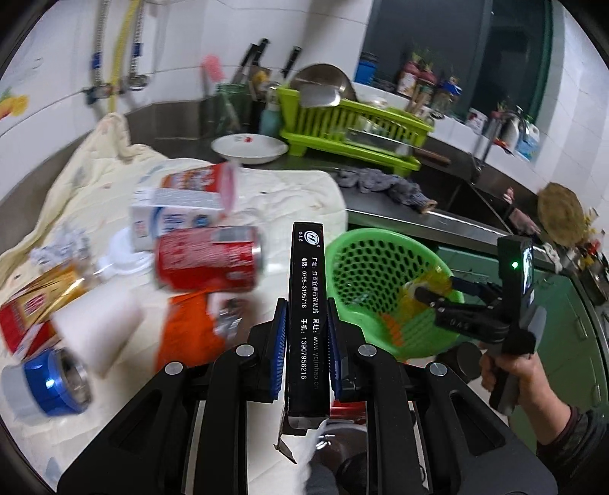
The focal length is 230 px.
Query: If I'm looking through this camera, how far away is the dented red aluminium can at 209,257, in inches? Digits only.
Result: 8
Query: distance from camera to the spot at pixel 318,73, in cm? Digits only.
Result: 48
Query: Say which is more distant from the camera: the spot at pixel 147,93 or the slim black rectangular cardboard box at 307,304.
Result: spot at pixel 147,93
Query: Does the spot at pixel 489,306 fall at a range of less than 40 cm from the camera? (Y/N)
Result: Y
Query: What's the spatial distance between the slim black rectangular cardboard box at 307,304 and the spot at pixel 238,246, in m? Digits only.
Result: 0.12
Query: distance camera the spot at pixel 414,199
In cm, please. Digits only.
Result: 49
